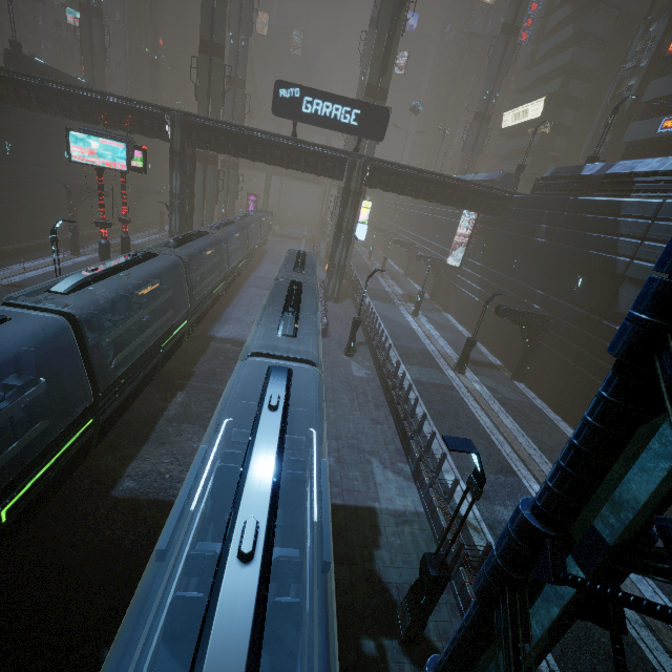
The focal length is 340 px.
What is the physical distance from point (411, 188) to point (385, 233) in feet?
127

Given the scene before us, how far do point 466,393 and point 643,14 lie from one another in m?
53.2

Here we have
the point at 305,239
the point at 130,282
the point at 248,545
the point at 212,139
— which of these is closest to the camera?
the point at 248,545

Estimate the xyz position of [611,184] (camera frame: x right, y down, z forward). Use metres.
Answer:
(15.86, -8.73, 19.33)

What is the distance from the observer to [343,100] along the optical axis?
876 inches

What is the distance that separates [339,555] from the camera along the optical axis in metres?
9.39

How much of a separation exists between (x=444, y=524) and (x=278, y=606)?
7.50 meters

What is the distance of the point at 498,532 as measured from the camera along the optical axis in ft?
36.8

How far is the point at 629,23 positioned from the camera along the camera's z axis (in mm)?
39438

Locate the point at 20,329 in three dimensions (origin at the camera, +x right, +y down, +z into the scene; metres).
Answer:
(-8.33, -0.18, 8.87)

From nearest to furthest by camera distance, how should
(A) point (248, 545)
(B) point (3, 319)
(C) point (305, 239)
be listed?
(A) point (248, 545)
(B) point (3, 319)
(C) point (305, 239)

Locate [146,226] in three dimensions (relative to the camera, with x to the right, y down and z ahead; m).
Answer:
(-25.40, -14.71, 45.03)

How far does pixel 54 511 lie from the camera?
32.7 ft

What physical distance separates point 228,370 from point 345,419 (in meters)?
7.75

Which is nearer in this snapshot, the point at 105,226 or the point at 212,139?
the point at 105,226

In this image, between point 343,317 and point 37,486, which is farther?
point 343,317

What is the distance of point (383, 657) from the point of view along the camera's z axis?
7488 millimetres

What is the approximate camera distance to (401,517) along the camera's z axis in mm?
10992

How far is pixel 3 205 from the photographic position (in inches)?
1023

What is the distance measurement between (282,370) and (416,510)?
7325mm

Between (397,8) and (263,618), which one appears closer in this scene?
(263,618)

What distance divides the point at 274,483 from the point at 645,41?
48.4 metres

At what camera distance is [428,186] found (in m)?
27.5
